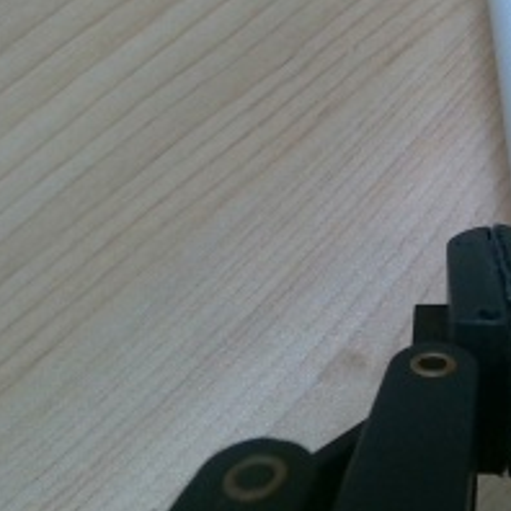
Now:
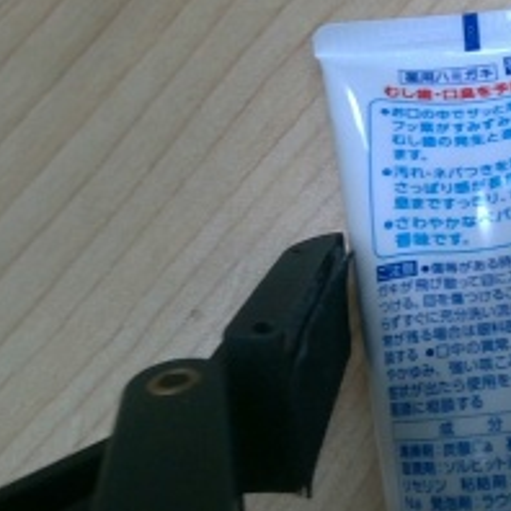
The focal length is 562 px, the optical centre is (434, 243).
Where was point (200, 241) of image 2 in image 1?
[364, 2]
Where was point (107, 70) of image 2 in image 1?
out of view
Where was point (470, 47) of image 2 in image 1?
out of view
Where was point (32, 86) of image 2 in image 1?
out of view
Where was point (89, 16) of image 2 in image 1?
out of view
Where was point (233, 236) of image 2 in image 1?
[390, 1]
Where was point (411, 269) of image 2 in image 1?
out of view
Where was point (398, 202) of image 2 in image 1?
out of view
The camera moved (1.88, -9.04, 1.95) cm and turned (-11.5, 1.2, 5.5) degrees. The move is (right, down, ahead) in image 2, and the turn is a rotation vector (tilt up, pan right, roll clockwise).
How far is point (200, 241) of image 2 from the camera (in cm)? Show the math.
In image 1: (364, 2)
Lens distortion: small
Without the rotation = (364, 2) rotated by (11.5, -1.2, -5.5) degrees = (312, -137)
Disparity in y = -137 - 241 = -378 px
Pixels from centre = -137 - 243 = -380 px
Depth = (focal length · move down - pixels from centre · move ahead) / disparity = (562 · (-9.04) - (-380) · 1.95) / (-378) = (-5080.48 - (-741)) / (-378) = -4339.48 / (-378) = 11.5 cm
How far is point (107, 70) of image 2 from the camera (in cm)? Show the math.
In image 1: out of view, so can't triangulate
Estimated depth ≈ 11.7 cm
